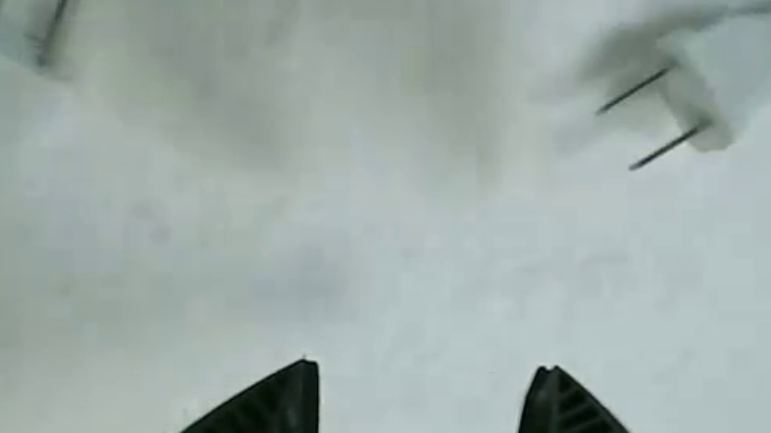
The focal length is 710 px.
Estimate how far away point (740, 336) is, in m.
0.17
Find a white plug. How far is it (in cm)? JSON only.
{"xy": [726, 68], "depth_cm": 14.4}
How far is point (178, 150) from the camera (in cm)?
15.1
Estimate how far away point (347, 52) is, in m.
0.14
